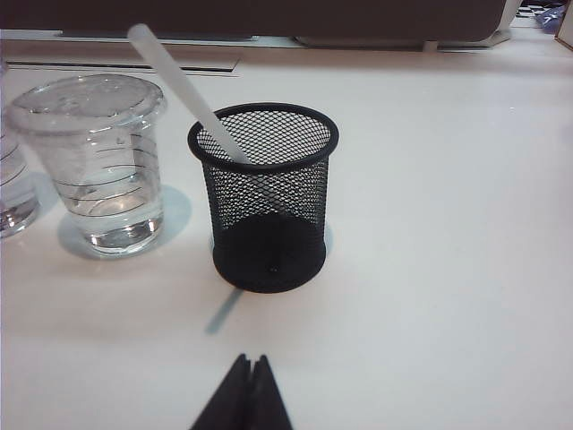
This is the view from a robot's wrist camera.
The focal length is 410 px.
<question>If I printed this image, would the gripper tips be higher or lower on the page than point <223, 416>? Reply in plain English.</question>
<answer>In the image, the gripper tips appear higher than point <223, 416>.</answer>
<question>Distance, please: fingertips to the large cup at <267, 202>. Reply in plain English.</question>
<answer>The large cup at <267, 202> is located 0.144 metres from the end effector's fingertips.</answer>
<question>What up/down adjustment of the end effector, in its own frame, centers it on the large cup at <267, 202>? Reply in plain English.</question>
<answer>The up/down offset of the large cup at <267, 202> from the tool axis, in the gripper's frame, is 0.034 metres down.</answer>
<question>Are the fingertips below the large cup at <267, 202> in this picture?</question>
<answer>Yes.</answer>
